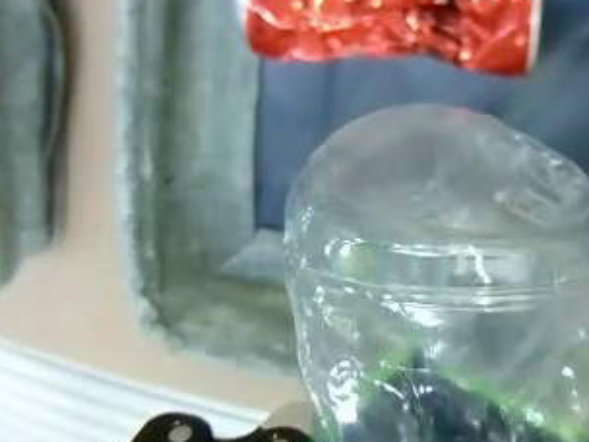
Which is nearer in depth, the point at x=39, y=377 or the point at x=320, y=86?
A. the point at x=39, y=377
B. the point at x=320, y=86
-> B. the point at x=320, y=86
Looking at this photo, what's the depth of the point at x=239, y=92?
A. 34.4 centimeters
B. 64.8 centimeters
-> A. 34.4 centimeters
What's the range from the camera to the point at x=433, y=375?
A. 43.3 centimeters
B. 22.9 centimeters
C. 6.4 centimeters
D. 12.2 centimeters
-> D. 12.2 centimeters
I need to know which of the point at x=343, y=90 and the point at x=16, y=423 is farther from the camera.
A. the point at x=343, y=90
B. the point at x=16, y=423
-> B. the point at x=16, y=423
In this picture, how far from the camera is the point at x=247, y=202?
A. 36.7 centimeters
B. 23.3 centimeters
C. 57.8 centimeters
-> A. 36.7 centimeters
